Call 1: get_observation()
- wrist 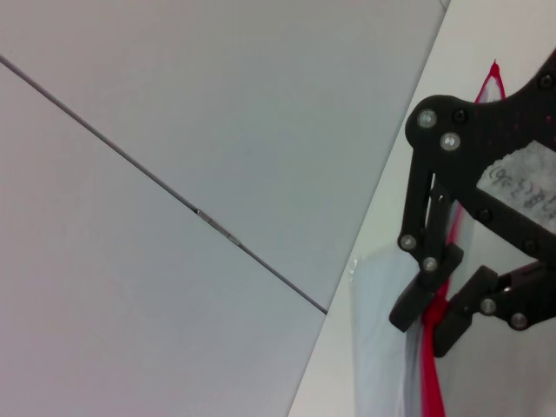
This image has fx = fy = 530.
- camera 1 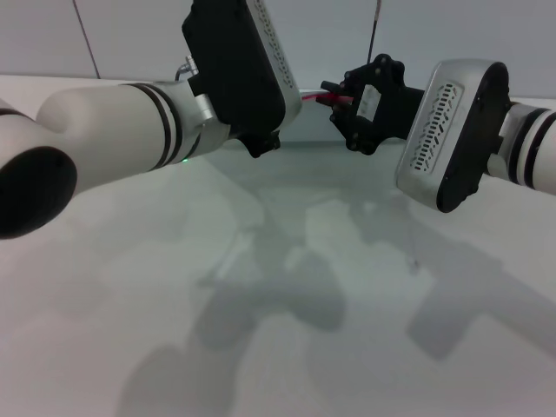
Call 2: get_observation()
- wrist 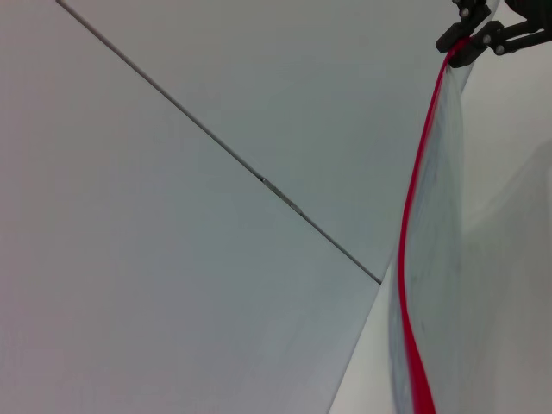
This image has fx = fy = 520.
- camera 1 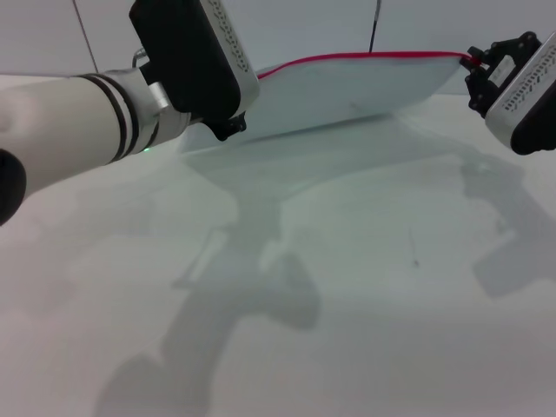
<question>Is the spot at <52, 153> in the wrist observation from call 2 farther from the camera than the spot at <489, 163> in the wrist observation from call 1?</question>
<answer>Yes.</answer>
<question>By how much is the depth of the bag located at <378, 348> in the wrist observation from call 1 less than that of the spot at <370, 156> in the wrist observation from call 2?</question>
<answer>0.067 m.</answer>
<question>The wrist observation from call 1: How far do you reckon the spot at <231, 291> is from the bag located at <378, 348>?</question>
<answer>0.118 m.</answer>
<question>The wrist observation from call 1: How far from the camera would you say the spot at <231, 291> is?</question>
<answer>0.394 m.</answer>
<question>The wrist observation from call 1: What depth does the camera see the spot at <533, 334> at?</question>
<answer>0.332 m.</answer>
